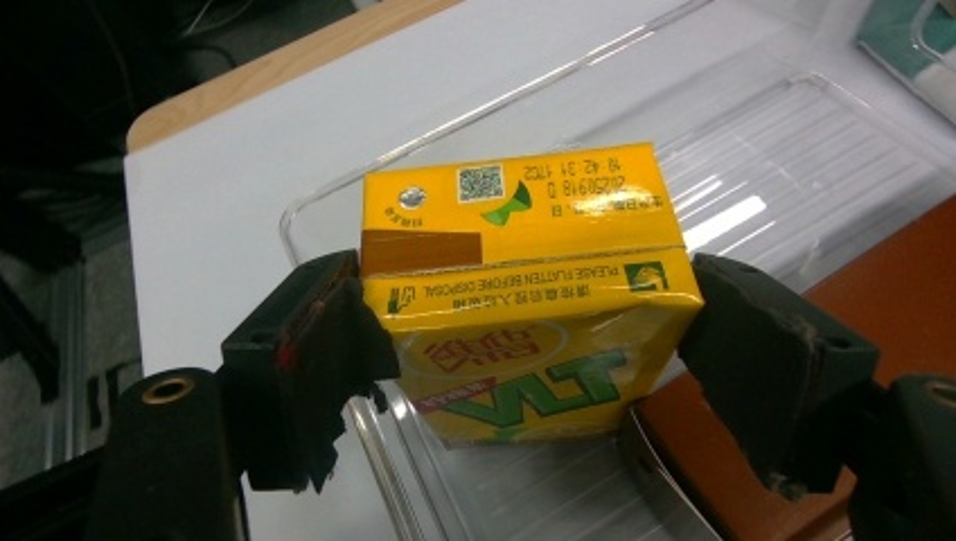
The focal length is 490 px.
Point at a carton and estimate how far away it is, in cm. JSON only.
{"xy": [533, 296], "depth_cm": 9.7}
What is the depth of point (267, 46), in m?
1.477
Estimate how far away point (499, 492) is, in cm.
18.0
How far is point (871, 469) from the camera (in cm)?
6.5
